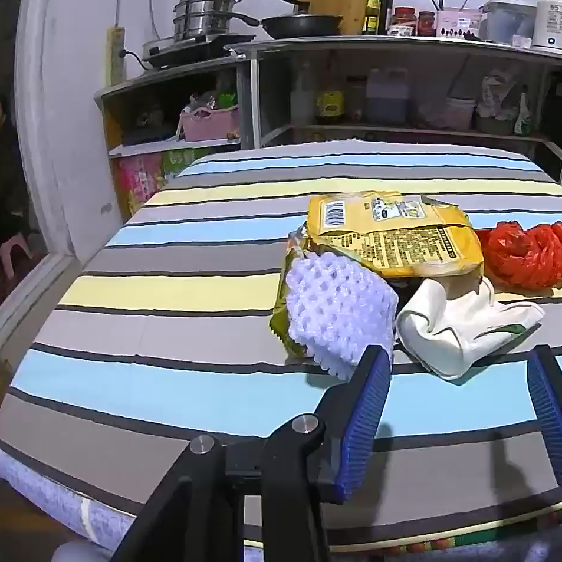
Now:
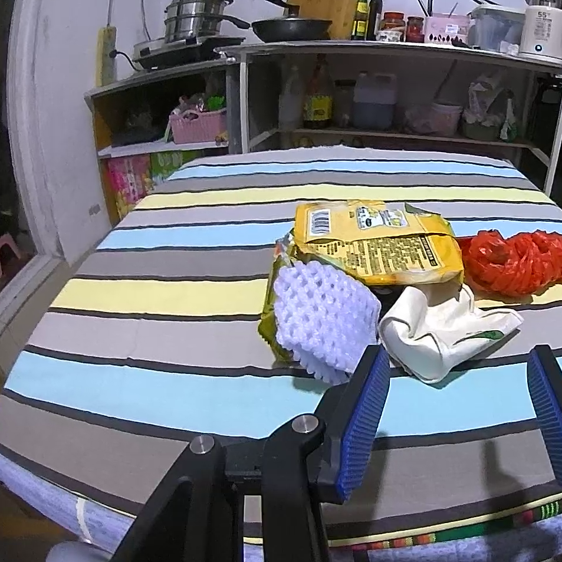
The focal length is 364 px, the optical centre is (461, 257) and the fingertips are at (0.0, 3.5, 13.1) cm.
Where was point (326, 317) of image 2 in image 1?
[341, 310]
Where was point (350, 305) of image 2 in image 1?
[366, 298]
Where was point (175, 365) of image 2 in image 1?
[184, 362]
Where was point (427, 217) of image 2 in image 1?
[445, 209]
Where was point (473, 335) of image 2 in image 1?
[494, 330]
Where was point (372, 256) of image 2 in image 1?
[389, 248]
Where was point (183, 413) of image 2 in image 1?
[192, 411]
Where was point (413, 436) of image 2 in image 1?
[428, 435]
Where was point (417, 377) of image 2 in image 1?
[436, 373]
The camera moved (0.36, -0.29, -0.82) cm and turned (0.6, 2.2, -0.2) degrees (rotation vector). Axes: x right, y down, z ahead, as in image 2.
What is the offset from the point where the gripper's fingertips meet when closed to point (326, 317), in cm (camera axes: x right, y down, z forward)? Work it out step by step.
Same point in image 1: (341, 310)
Lens distortion: small
Without the rotation = (341, 310) rotated by (-0.6, -2.2, 0.2) degrees = (325, 314)
Parallax in y = 314 − 317 = -3 px, too small to triangulate
Depth ≈ 17.4 cm
Right of the camera ≈ -6.9 cm
Down from the camera ≈ 3.0 cm
Offset = (right, down, depth) − fingertips = (-6.9, 3.0, 17.4) − (0.0, 3.5, 13.1) = (-6.9, -0.5, 4.3) cm
Would closing now pinch that exact spot? no
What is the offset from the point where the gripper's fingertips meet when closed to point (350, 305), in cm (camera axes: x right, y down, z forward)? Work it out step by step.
Same point in image 1: (366, 298)
Lens distortion: small
Without the rotation = (366, 298) rotated by (-0.6, -2.2, 0.2) degrees = (351, 302)
Parallax in y = 302 − 305 = -3 px, too small to triangulate
Depth ≈ 19.0 cm
Right of the camera ≈ -6.0 cm
Down from the camera ≈ 2.6 cm
Offset = (right, down, depth) − fingertips = (-6.0, 2.6, 19.0) − (0.0, 3.5, 13.1) = (-6.0, -0.9, 5.9) cm
Would closing now pinch that exact spot? no
